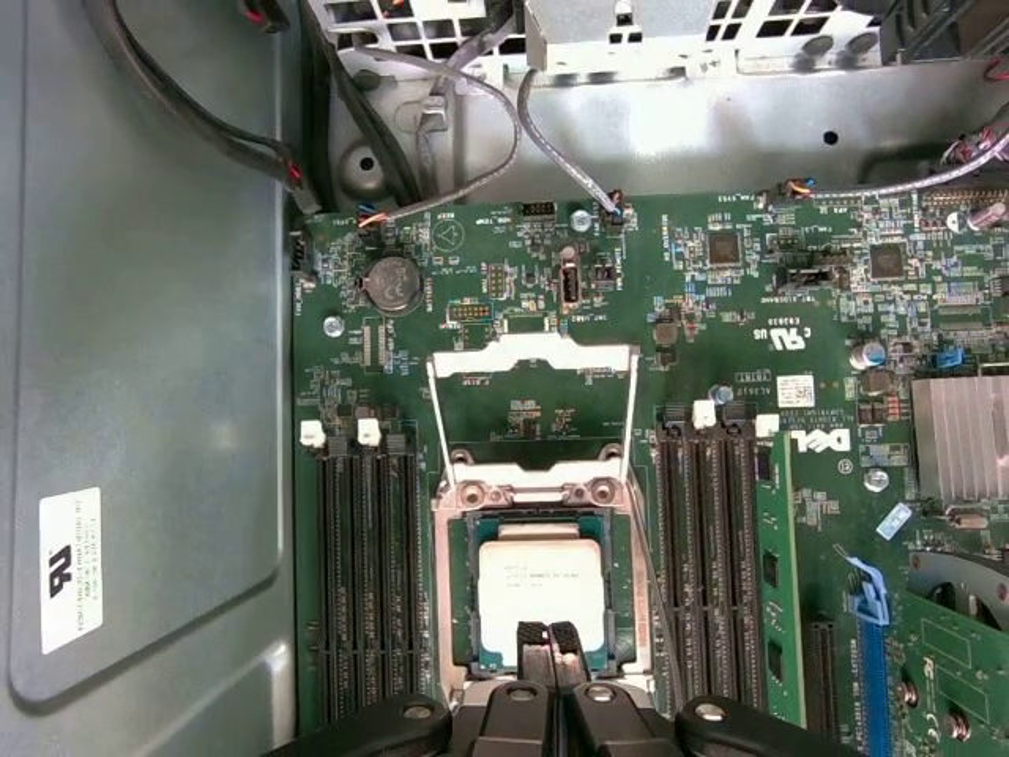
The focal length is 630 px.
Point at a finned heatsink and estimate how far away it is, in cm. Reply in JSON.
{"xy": [960, 432], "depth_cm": 20.9}
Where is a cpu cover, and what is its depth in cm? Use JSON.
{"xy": [532, 349], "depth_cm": 17.8}
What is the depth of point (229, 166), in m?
0.199
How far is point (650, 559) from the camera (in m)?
0.219
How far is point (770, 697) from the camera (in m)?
0.211
